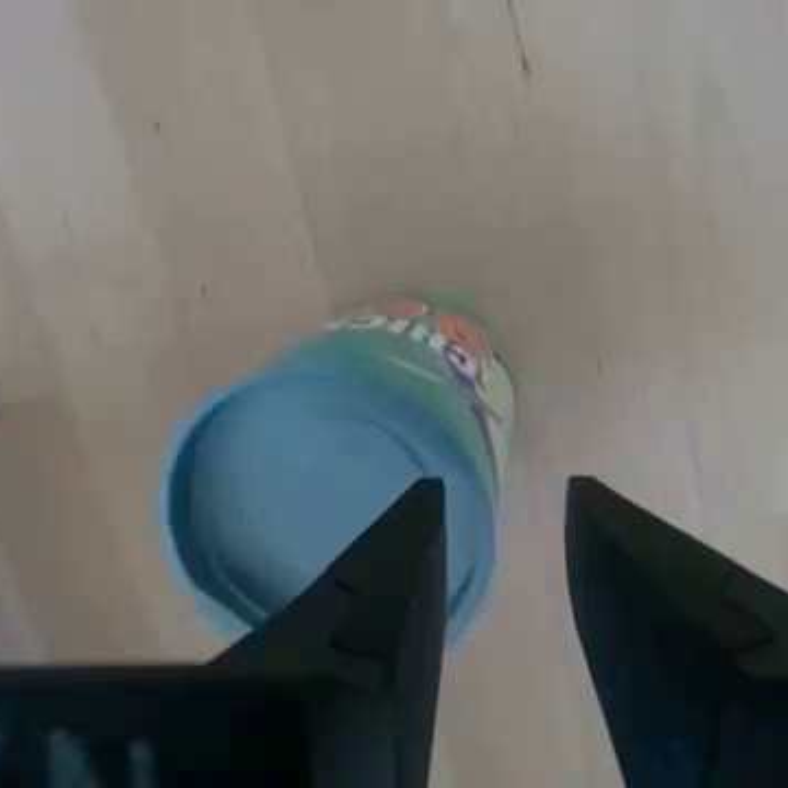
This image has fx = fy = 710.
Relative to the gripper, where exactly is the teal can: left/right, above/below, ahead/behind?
0.9 in left, 0.2 in up, 1.0 in forward.
